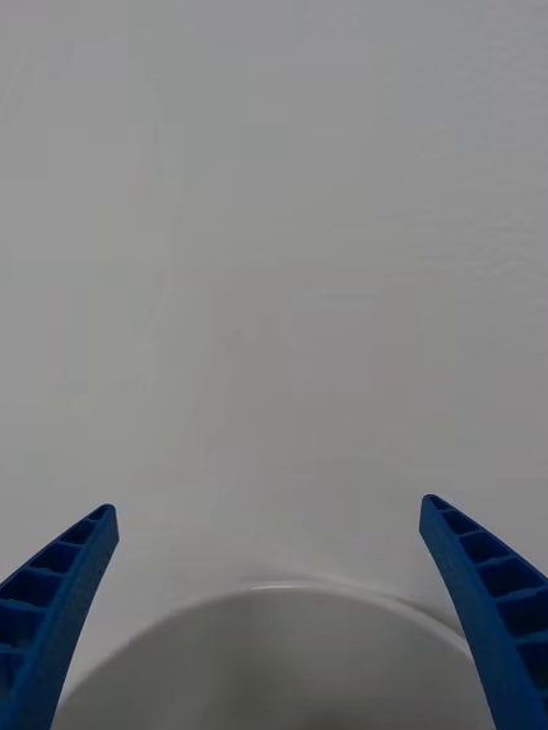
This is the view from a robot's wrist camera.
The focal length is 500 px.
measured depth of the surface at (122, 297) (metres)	0.25
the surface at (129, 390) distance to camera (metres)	0.26
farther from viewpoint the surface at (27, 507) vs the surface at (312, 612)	surface at (27, 507)
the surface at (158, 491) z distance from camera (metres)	0.27
